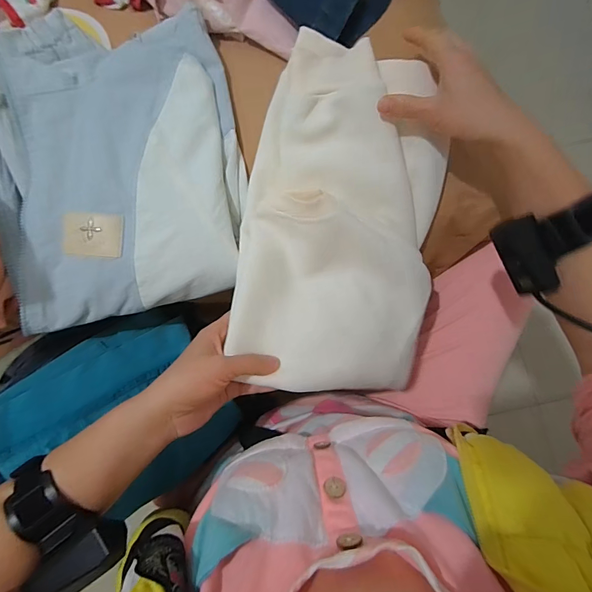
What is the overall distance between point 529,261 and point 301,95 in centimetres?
26.7

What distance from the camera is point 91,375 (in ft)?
1.43

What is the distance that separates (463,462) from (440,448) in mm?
17

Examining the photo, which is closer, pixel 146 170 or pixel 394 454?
pixel 394 454

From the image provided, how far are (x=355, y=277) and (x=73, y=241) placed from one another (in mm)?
299

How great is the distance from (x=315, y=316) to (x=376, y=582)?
0.23 m

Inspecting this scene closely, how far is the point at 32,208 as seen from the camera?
39.5 centimetres

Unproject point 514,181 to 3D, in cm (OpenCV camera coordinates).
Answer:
(19.3, -10.1, 32.8)

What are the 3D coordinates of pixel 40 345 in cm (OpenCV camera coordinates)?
(-32.6, 6.3, 47.3)

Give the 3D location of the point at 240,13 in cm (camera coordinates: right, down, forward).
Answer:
(-6.2, -31.9, 41.8)

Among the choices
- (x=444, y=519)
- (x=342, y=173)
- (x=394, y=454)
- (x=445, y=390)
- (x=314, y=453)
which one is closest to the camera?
(x=444, y=519)

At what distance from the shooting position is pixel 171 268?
39.5 cm

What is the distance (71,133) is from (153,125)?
0.275 ft

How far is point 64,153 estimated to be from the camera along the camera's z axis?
0.39 metres

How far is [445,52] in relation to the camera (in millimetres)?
332

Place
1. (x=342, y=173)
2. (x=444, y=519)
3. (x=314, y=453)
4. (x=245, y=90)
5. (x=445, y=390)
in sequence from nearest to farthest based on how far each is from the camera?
(x=444, y=519) < (x=314, y=453) < (x=342, y=173) < (x=245, y=90) < (x=445, y=390)

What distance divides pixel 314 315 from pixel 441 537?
0.704 feet

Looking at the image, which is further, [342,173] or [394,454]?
[342,173]

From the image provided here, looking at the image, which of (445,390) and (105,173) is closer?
(105,173)

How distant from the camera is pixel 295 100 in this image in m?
0.38

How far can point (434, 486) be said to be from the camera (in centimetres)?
23.9

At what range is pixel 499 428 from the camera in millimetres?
1013

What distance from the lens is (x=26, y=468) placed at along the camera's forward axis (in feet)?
0.96
